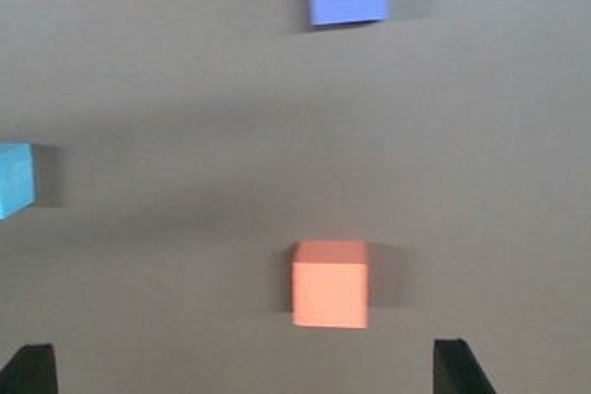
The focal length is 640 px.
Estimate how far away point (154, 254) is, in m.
0.641
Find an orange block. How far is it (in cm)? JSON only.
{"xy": [329, 269], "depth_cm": 56.1}
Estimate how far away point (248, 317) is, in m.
0.641
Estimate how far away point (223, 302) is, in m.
0.641
